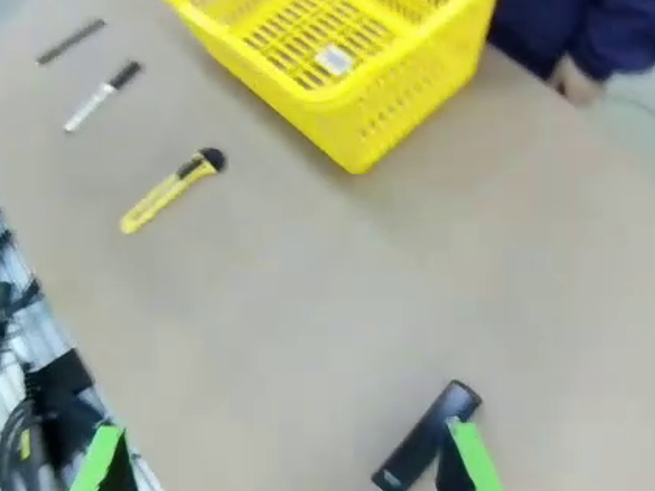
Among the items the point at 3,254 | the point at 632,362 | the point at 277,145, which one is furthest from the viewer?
the point at 3,254

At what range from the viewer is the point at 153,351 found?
0.569 meters

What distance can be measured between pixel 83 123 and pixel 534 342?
62.5cm

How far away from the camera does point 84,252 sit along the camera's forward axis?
63.3 centimetres

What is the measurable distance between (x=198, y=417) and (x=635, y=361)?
1.412 feet

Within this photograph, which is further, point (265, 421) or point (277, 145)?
point (277, 145)

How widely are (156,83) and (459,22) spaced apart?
1.388ft

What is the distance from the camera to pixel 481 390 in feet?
1.621

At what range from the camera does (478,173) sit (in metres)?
0.574

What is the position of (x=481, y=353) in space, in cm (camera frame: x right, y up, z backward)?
(14.5, -9.9, -50.8)

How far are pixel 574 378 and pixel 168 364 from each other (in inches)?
15.87

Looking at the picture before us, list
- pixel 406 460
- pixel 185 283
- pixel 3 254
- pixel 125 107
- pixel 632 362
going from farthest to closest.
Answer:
pixel 3 254, pixel 125 107, pixel 185 283, pixel 632 362, pixel 406 460

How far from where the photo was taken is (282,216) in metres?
0.599

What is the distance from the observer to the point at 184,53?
0.720 metres

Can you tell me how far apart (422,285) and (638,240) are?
9.09 inches

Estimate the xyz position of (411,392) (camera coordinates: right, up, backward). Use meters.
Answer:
(0.079, -0.135, -0.506)

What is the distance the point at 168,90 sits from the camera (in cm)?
70.0

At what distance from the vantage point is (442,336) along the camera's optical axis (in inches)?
20.49

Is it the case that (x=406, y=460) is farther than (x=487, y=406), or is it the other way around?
(x=487, y=406)

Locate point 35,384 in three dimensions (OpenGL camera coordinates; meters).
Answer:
(-0.414, -0.198, -0.711)

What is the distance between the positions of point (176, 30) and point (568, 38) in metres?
0.560

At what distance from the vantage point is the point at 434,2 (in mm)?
580

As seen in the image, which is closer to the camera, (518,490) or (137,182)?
(518,490)
